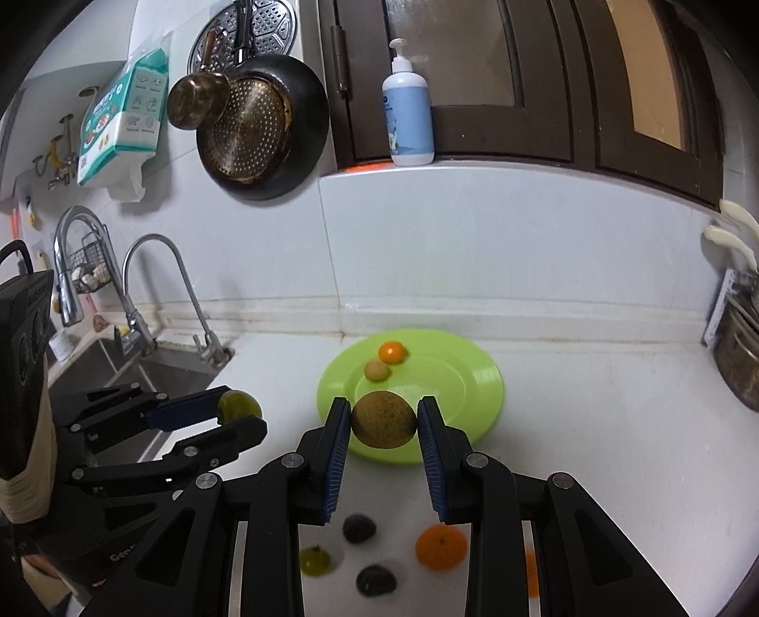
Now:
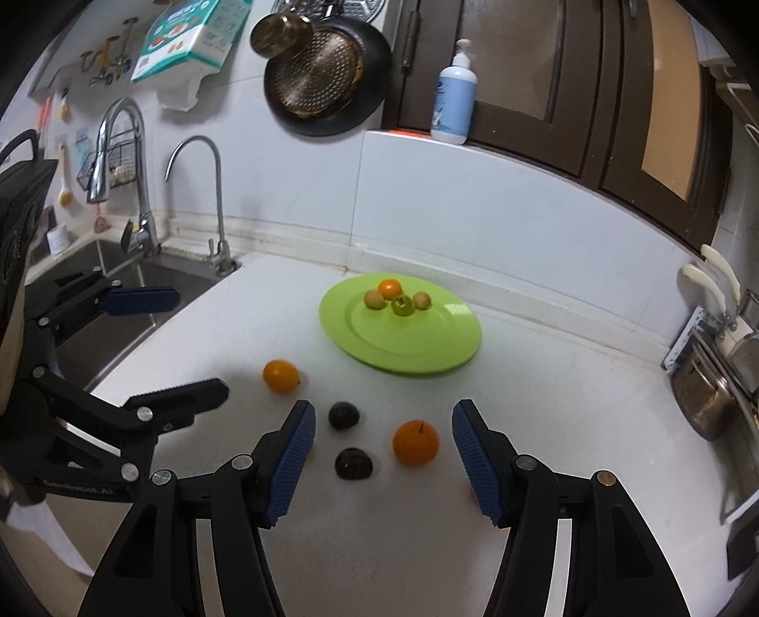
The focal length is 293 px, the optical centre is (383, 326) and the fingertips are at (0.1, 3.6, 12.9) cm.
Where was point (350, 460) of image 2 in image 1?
[370, 583]
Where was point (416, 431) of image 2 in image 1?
[438, 541]
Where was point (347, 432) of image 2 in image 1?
[365, 545]
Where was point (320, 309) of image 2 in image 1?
[319, 394]
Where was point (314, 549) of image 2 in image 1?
out of view
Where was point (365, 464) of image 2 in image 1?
[388, 580]
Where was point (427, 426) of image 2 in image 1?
[452, 534]
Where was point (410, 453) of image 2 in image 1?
[436, 562]
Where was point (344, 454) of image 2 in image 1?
[364, 574]
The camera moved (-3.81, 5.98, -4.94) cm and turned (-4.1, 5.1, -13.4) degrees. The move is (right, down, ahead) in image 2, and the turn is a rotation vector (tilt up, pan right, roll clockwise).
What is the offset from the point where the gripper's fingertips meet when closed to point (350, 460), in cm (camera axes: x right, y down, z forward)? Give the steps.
Match in image 1: (370, 583)
Lens distortion: too large to triangulate
Depth by eye ≈ 20.9 cm
Right of the camera ≈ -2.6 cm
Down from the camera ≈ 10.4 cm
Offset = (right, down, depth) - fingertips = (-2.6, 10.4, 20.9) - (0.1, 3.6, 12.9) = (-2.7, 6.8, 8.0) cm
Is that point where the fingertips would close? no
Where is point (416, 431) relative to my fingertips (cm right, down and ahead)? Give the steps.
Match in image 1: (438, 541)
Lens distortion: too large to triangulate
Depth by eye ≈ 22.9 cm
Right of the camera ≈ 2.7 cm
Down from the camera ≈ 8.6 cm
Offset = (right, down, depth) - fingertips = (2.7, 8.6, 22.9) - (0.1, 3.6, 12.9) = (2.6, 5.0, 10.0) cm
Is that point where the fingertips would close? no
